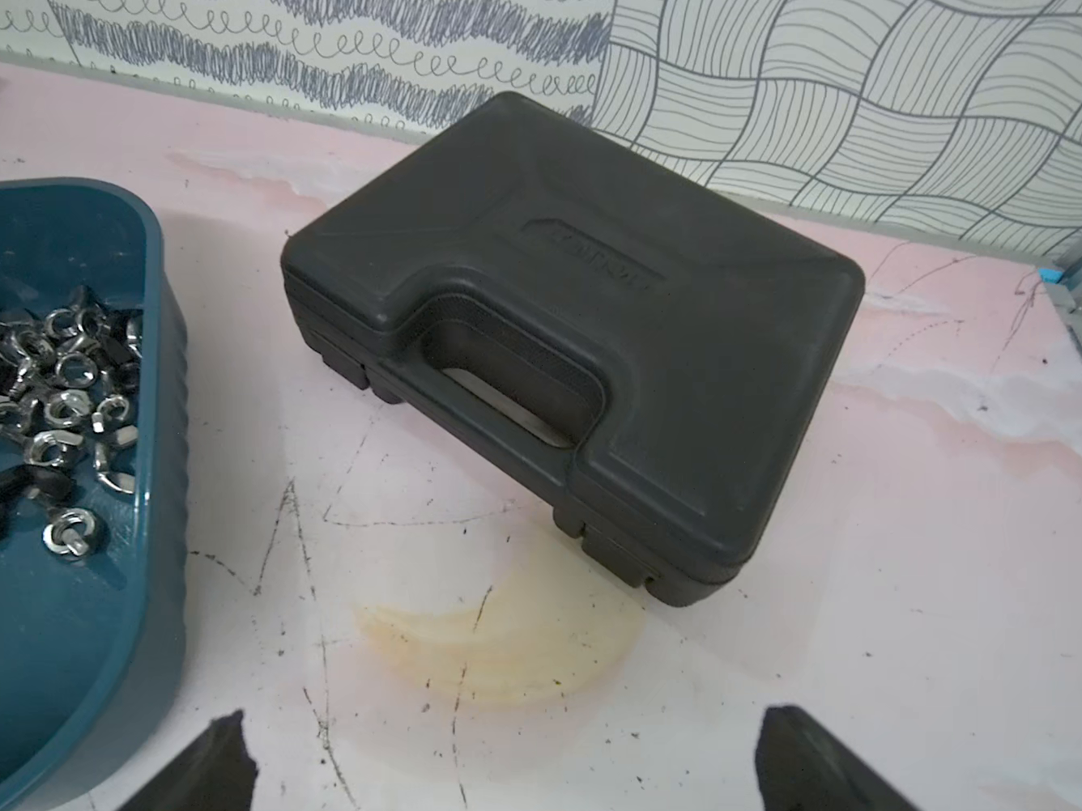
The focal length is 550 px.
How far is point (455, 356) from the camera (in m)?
0.27
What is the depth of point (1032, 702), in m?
0.23
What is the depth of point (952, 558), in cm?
26.5
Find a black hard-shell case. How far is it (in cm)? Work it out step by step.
Pixel: (574, 316)
Opposite edges: (323, 214), (797, 451)
Span in the image = √((797 − 323)² + (451 − 214)²) = 530 px
Physical span ≈ 22.5 cm
Distance = focal length × physical span ÷ span in the image = 550 × 22.5 ÷ 530 = 23.3 cm
